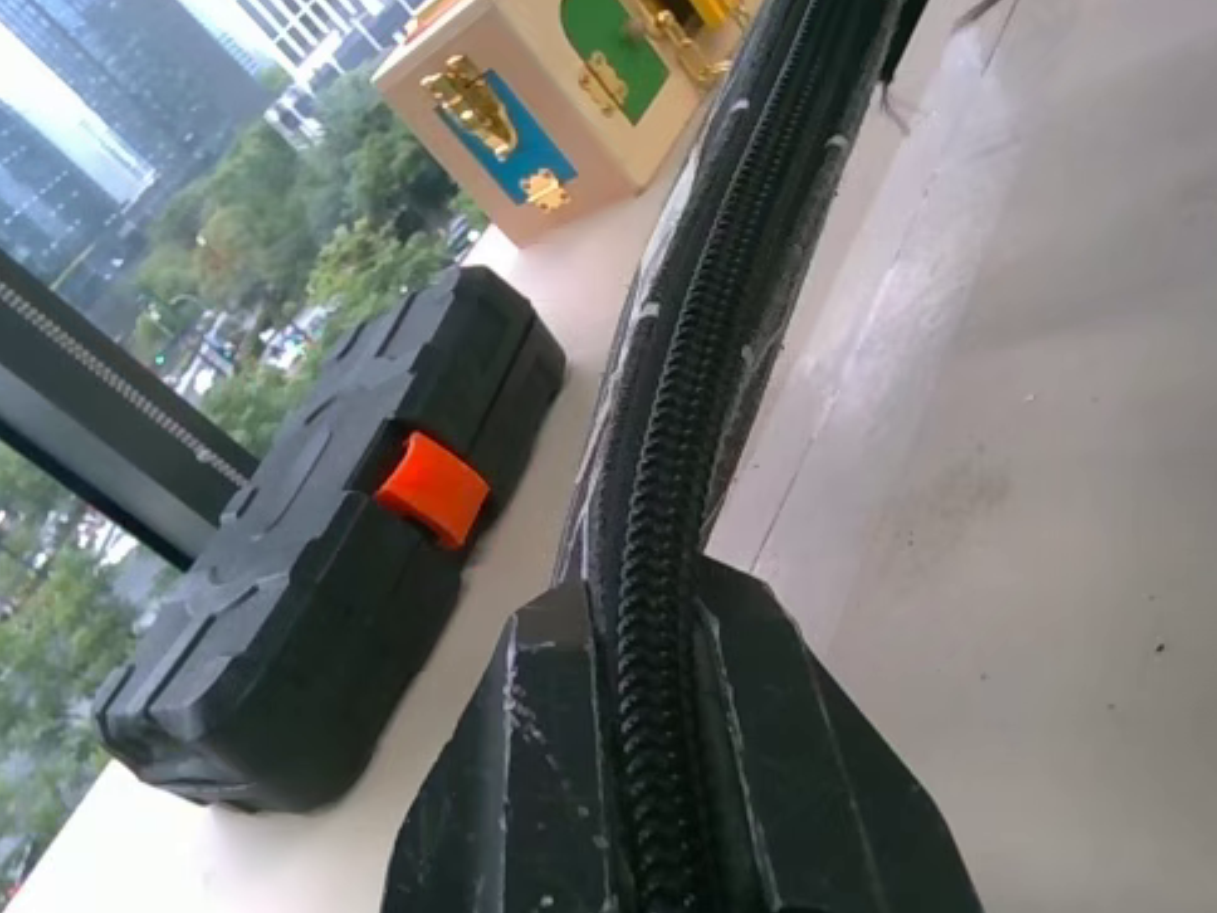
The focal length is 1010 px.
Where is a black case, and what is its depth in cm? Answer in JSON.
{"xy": [325, 579], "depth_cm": 29.5}
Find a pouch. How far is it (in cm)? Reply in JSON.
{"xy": [677, 579], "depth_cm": 7.6}
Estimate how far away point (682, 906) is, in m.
0.062
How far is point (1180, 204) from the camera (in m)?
0.223
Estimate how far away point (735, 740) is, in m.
0.066
